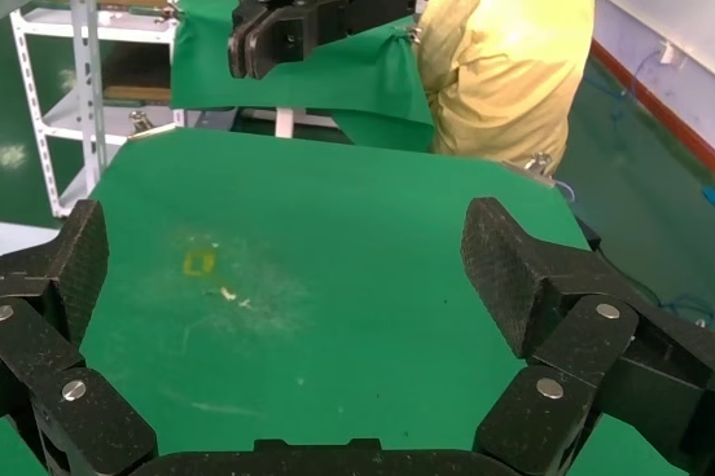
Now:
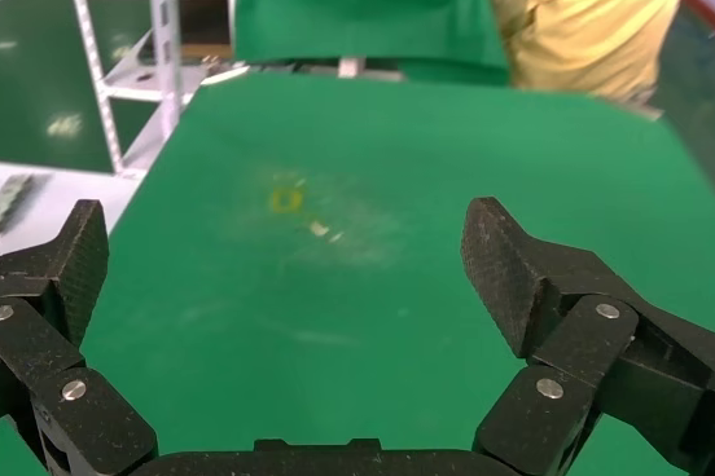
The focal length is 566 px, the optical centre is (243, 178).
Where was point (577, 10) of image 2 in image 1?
[495, 73]
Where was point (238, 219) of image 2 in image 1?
[151, 282]
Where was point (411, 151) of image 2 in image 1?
[325, 214]
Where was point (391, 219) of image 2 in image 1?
[300, 283]
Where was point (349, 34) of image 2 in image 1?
[284, 86]
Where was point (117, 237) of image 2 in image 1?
hidden
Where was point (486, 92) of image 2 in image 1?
[401, 155]
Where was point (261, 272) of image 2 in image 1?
[168, 338]
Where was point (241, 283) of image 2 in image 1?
[147, 350]
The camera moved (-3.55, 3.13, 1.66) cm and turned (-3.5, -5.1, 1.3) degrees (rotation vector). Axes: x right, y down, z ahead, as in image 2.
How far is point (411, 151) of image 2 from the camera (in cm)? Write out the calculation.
Same point in image 1: (325, 214)
Lens distortion: small
Without the rotation = (325, 214) rotated by (3.5, 5.1, -1.3) degrees = (377, 177)
Parallax in x = 377 - 411 = -34 px
Pixels from centre = 377 - 243 = 134 px
Depth = (focal length · move right - pixels from centre · move ahead) / parallax = (566 · (-3.55) - 134 · 1.66) / (-34) = (-2009.3 - 222.44) / (-34) = -2231.74 / (-34) = 65.6 cm
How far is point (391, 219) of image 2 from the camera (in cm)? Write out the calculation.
Same point in image 1: (300, 283)
Lens distortion: small
Without the rotation = (300, 283) rotated by (3.5, 5.1, -1.3) degrees = (353, 247)
Parallax in x = 353 - 391 = -38 px
Pixels from centre = 353 - 243 = 110 px
Depth = (focal length · move right - pixels from centre · move ahead) / parallax = (566 · (-3.55) - 110 · 1.66) / (-38) = (-2009.3 - 182.6) / (-38) = -2191.9 / (-38) = 57.7 cm
